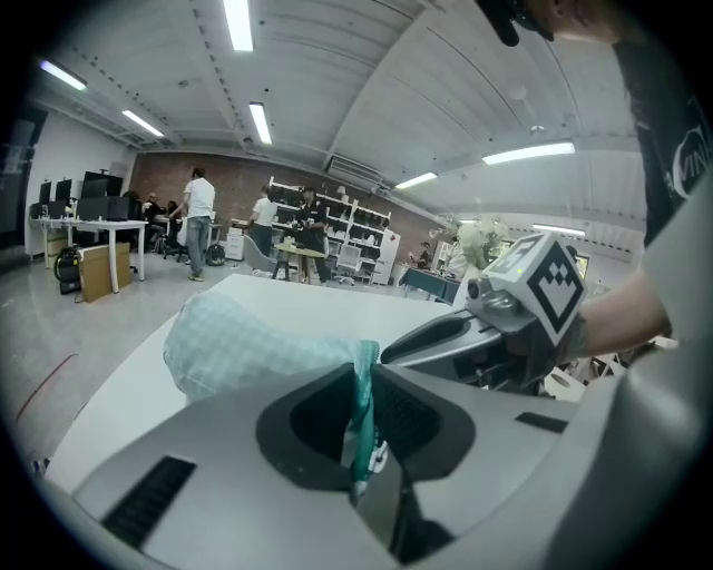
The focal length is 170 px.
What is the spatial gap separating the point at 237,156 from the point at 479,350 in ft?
16.987

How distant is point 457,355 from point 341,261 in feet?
11.945

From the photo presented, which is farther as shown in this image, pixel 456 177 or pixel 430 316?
pixel 456 177

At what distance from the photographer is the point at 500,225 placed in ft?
1.089

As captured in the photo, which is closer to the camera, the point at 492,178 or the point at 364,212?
the point at 492,178

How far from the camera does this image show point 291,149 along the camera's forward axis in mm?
3153

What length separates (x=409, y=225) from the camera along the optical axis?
4877 millimetres

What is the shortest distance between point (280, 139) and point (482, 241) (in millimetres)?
4294

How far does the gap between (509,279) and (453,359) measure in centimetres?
8.0

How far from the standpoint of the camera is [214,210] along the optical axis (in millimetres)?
3111

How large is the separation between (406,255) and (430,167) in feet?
8.640

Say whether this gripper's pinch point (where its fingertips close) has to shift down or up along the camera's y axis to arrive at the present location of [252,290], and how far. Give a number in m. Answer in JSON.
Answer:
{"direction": "up", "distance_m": 0.040}

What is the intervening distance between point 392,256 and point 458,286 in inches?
119.24

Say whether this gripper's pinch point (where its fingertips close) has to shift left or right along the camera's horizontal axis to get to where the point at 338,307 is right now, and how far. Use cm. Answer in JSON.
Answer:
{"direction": "left", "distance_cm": 5.6}

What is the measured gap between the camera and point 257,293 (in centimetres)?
33.6

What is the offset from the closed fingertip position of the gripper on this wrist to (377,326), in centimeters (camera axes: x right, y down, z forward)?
(2.8, 3.3, 22.1)

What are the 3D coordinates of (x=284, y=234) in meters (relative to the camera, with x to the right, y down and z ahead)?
(-1.655, -1.109, 3.478)

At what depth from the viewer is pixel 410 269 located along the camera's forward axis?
8.514 feet

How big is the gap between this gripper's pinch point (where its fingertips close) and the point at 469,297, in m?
0.131

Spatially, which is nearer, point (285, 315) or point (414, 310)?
point (285, 315)

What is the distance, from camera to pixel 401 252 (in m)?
4.977

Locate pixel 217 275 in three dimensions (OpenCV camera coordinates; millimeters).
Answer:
(-2250, -136, 2215)

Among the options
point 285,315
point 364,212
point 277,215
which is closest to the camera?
point 285,315

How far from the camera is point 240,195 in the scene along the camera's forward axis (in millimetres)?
3283

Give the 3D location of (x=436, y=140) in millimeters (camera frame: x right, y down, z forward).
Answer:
(1211, -2261, 2027)

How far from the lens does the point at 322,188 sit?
12.806ft

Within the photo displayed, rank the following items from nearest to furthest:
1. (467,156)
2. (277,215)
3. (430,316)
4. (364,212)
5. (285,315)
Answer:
1. (285,315)
2. (430,316)
3. (467,156)
4. (277,215)
5. (364,212)
